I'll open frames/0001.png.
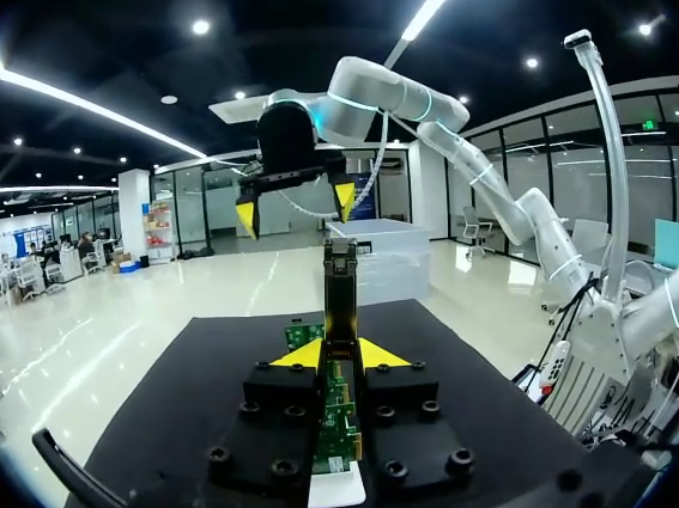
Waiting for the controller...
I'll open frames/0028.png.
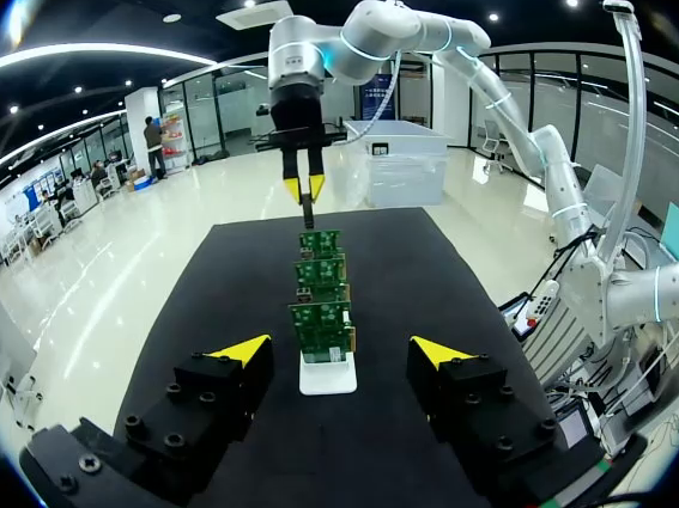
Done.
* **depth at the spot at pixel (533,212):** 2.52 m
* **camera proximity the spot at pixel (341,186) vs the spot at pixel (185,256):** The spot at pixel (185,256)
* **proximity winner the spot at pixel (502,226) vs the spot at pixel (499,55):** The spot at pixel (502,226)
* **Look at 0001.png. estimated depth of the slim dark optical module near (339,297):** 0.11 m
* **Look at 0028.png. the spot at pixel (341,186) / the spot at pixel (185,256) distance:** 2.02 m
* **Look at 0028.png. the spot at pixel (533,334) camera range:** 0.60 m
